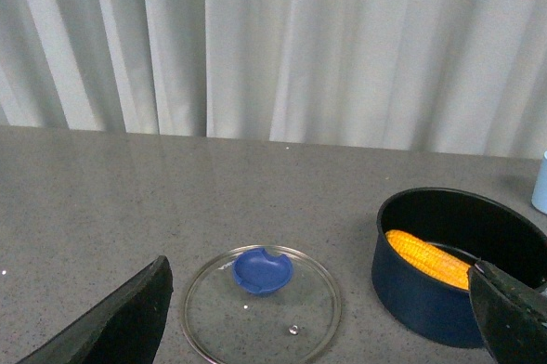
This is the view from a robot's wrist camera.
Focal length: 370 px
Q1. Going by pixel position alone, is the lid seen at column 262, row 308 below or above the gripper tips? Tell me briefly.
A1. In the 2D image, the lid seen at column 262, row 308 is below the gripper tips.

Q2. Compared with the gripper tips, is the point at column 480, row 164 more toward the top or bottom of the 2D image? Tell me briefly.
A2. The point at column 480, row 164 is closer to the top edge than the gripper tips.

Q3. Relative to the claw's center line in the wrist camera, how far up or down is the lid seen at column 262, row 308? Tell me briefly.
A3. 23.1 cm down in the tool frame.

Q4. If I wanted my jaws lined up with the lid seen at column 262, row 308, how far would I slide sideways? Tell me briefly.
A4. Estimate: 3.0 cm left.

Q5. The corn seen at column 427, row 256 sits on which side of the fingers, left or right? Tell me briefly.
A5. Right.

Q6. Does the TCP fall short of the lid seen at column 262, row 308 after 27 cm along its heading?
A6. No.

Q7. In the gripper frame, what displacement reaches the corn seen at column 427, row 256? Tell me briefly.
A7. You'd move 14.4 cm right, 18.3 cm down and 22.7 cm forward.

